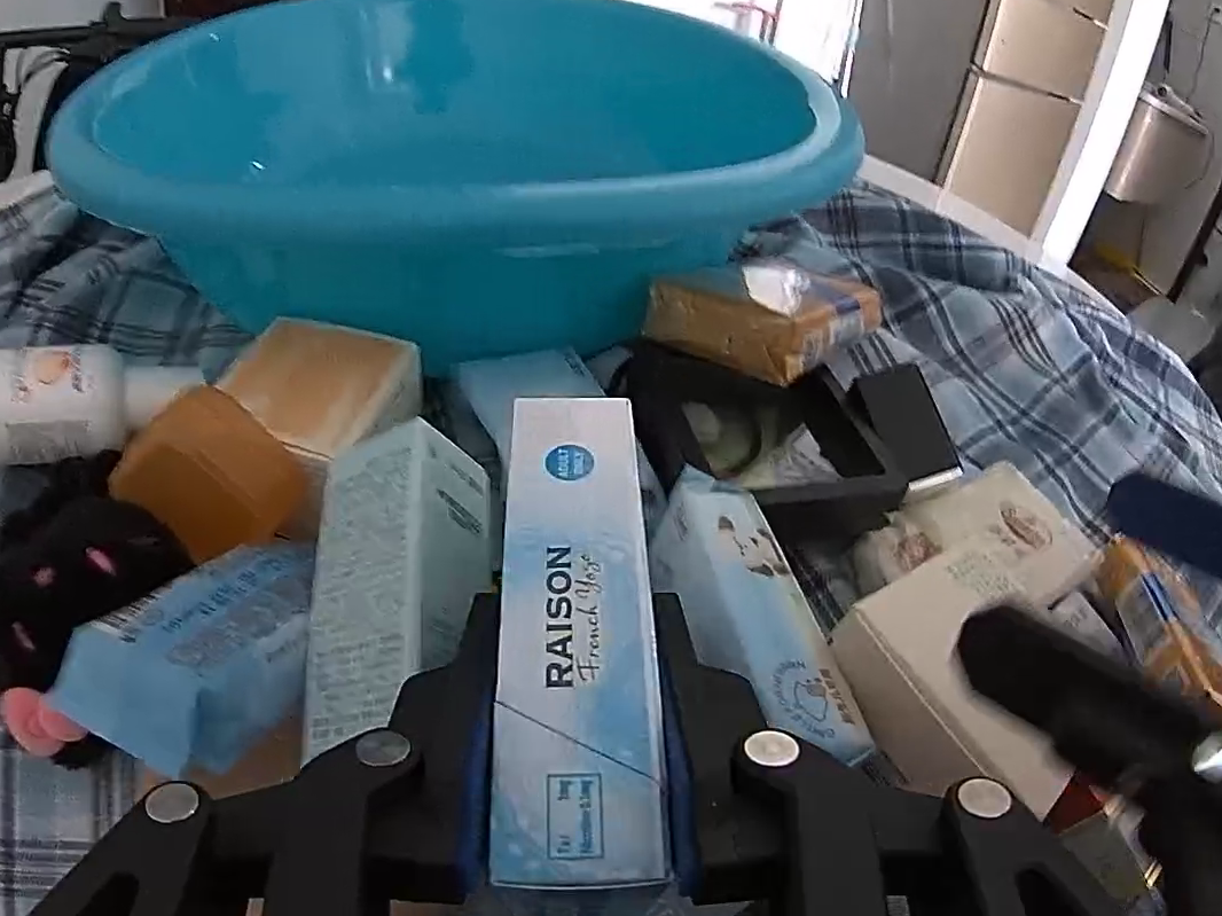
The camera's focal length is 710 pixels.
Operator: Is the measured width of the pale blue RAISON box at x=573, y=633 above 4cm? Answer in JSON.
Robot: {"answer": false}
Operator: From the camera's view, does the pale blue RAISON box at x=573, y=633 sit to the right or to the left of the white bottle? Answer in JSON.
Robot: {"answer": "right"}
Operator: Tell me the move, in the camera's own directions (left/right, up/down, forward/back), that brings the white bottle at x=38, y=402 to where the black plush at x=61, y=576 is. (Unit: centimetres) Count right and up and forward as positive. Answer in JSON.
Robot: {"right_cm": 4.6, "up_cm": -4.4, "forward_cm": -4.1}
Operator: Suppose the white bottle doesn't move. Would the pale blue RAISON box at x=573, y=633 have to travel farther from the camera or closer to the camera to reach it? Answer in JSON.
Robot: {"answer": "farther"}
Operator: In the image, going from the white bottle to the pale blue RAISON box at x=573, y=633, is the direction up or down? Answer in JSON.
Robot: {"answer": "down"}
